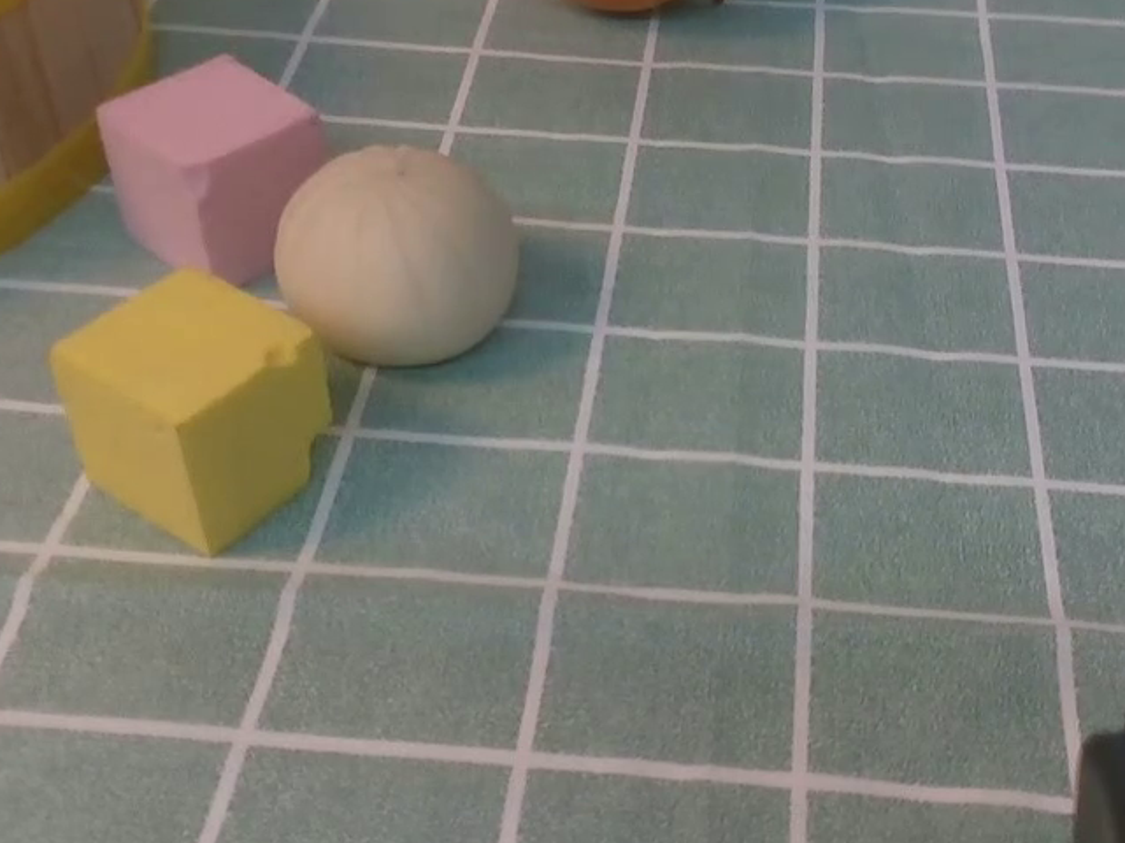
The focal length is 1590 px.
> More than 3 cm wide: is that true of the cream bun? Return a boolean.
true
> distance camera the cream bun
Measure in centimeters. Round it. Leave out the unit.
33
